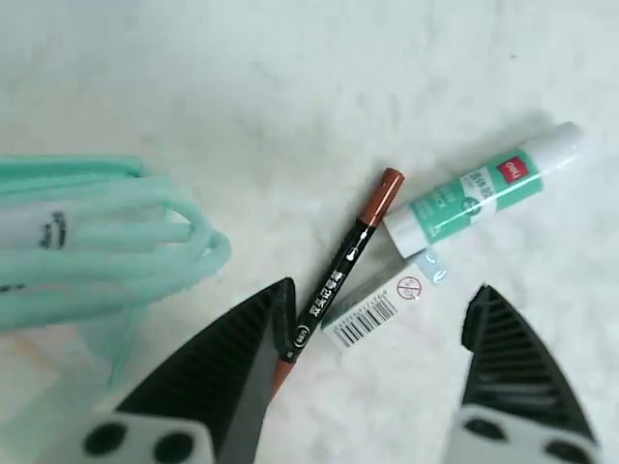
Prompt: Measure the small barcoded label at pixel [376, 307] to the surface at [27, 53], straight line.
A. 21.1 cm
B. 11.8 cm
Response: A.

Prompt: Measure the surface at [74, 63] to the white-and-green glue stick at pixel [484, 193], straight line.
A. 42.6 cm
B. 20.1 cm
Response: B.

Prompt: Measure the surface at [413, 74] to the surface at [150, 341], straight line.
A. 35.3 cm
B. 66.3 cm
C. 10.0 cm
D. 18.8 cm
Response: D.

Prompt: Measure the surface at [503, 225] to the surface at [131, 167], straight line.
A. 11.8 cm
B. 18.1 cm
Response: B.

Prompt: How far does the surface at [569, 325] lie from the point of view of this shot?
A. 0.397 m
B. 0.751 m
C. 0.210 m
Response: C.

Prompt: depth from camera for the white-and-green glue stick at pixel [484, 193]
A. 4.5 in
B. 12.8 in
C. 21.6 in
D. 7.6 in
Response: D.

